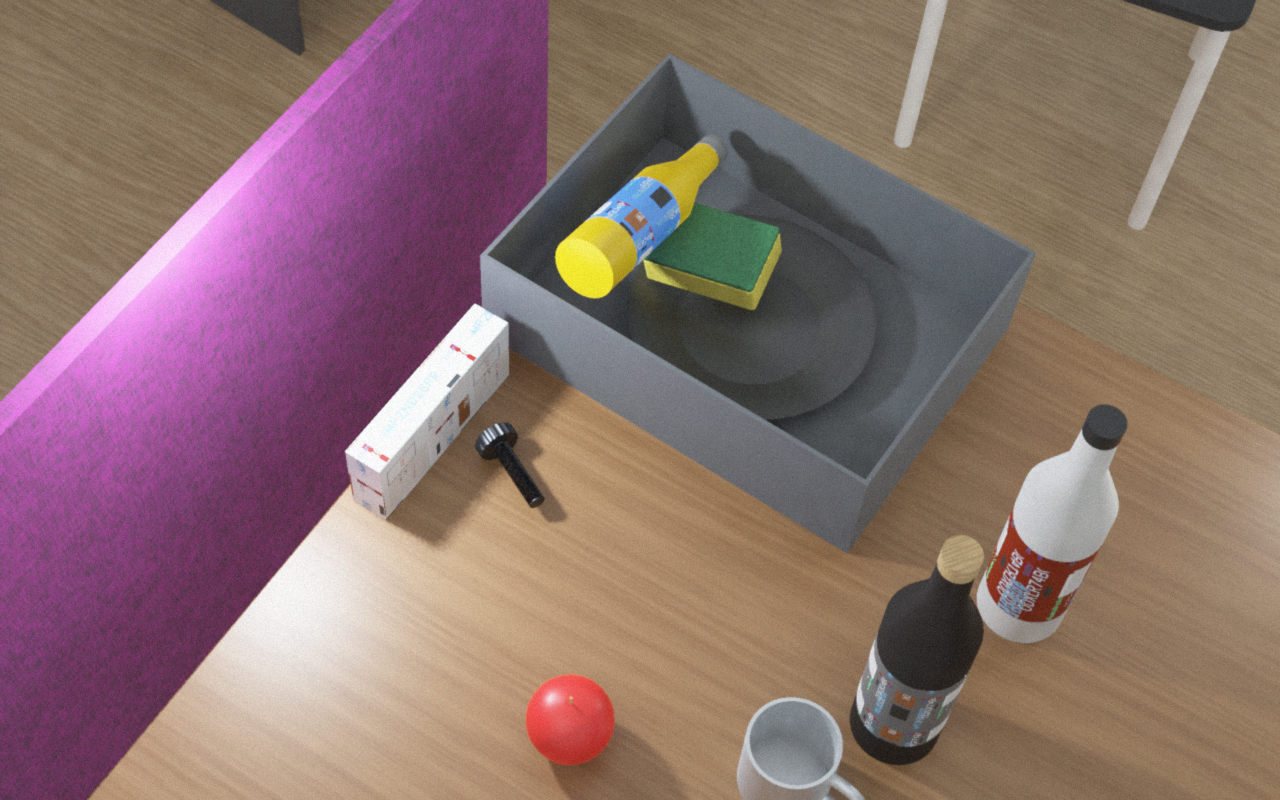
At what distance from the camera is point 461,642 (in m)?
1.629

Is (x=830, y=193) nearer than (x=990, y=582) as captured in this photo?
No

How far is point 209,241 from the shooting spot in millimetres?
1567

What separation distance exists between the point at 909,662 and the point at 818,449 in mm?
349

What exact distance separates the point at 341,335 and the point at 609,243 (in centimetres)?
34.8

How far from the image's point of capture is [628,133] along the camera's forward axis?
72.66 inches

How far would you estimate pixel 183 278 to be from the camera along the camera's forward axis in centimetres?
155.9

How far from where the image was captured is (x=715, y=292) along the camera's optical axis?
1785 millimetres

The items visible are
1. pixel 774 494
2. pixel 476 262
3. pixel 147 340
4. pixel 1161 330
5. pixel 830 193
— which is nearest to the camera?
pixel 147 340

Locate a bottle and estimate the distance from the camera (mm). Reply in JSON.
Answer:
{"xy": [920, 659], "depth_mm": 1429}

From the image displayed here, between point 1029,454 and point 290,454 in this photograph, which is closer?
point 1029,454

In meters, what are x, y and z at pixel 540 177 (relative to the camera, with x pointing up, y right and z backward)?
(0.249, -0.111, -2.150)

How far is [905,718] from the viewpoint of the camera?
1.509 m

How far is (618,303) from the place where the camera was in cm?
182.3

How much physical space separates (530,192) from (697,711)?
2.462 feet

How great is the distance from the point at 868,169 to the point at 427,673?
61.4 centimetres

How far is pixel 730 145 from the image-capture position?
1879 millimetres

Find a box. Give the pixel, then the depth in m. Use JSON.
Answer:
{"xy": [428, 412], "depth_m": 1.651}

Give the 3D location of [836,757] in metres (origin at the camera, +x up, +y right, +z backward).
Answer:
(-0.283, 0.156, -1.520)
